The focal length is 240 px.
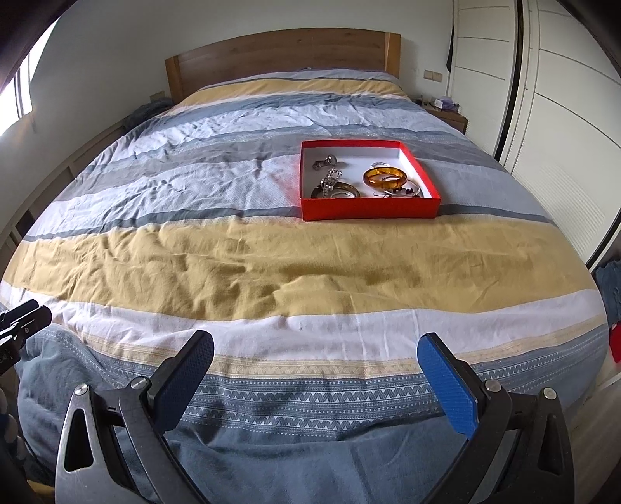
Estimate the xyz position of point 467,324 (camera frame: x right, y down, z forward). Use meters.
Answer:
(0.158, 0.063, 0.208)

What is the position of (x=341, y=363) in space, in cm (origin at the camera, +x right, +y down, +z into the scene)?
(2.1, 8.3, 18.9)

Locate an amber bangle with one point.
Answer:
[385,177]

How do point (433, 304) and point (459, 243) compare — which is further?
point (459, 243)

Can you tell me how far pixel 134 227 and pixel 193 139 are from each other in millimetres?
462

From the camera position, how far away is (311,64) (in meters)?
1.317

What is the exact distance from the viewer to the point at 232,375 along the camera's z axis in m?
0.183

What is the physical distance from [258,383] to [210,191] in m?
0.351

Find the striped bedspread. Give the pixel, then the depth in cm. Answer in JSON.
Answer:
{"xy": [272, 264], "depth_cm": 27.8}

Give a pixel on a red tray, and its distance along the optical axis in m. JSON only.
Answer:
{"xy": [371, 211], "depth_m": 0.322}

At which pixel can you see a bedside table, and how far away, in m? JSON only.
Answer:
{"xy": [446, 113], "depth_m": 1.309}

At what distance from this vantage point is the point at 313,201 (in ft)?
1.006

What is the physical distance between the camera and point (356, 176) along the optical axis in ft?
1.328

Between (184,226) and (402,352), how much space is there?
1.137ft

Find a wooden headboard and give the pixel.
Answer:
(283, 54)

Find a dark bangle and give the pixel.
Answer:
(337, 191)

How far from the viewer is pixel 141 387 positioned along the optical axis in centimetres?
5.6

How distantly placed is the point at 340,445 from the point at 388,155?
49.2 centimetres

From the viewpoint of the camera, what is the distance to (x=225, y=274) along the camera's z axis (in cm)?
26.9

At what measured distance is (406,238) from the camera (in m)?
0.296

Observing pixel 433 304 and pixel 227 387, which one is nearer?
pixel 227 387

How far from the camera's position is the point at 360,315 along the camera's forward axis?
0.227m

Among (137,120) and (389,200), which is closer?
(389,200)
